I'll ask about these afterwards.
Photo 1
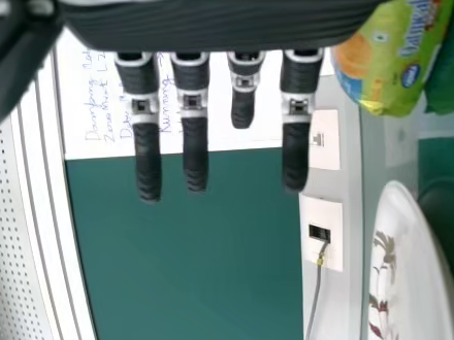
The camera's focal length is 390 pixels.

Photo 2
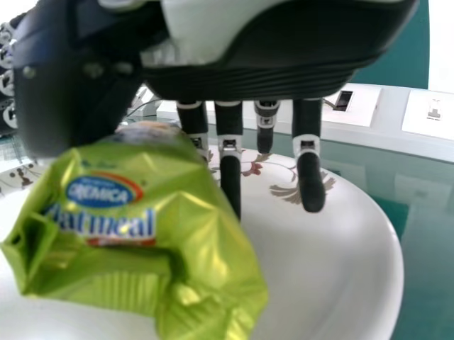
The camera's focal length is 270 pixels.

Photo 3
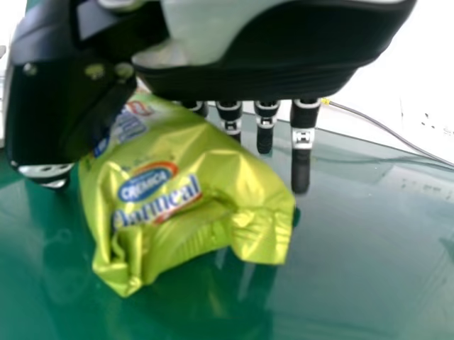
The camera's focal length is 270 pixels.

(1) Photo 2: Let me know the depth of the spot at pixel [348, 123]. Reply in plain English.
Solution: Measured from the camera, the spot at pixel [348, 123] is 0.404m away.
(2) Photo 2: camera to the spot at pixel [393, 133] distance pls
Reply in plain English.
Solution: By my estimate, the spot at pixel [393, 133] is 0.358m from the camera.
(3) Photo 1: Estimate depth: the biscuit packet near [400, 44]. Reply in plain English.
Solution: By my estimate, the biscuit packet near [400, 44] is 0.148m from the camera.
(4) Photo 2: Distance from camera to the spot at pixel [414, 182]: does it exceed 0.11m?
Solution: yes
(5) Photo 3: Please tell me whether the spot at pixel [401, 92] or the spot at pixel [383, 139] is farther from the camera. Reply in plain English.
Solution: From the camera's viewpoint, the farther of the spot at pixel [401, 92] and the spot at pixel [383, 139] is the spot at pixel [401, 92].
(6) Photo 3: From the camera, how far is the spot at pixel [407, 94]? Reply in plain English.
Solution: Relative to the camera, the spot at pixel [407, 94] sits at a depth of 0.481m.
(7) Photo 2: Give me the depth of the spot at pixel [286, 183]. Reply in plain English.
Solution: The spot at pixel [286, 183] has a depth from the camera of 0.211m.
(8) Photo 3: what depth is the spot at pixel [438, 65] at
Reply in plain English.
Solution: The spot at pixel [438, 65] sits 0.446m from the camera.
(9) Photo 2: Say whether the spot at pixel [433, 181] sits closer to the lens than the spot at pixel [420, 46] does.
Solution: yes
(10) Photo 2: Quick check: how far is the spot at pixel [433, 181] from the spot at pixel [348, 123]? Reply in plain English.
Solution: The segment joining the spot at pixel [433, 181] and the spot at pixel [348, 123] has a length of 0.186m.
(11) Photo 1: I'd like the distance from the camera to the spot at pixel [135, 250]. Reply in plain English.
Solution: The spot at pixel [135, 250] has a depth from the camera of 0.781m.
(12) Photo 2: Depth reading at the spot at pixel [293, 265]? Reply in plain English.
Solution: The scene depth at the spot at pixel [293, 265] is 0.117m.
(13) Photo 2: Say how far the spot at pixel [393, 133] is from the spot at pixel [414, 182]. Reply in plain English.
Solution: Measured point to point, the spot at pixel [393, 133] and the spot at pixel [414, 182] are 0.144m apart.
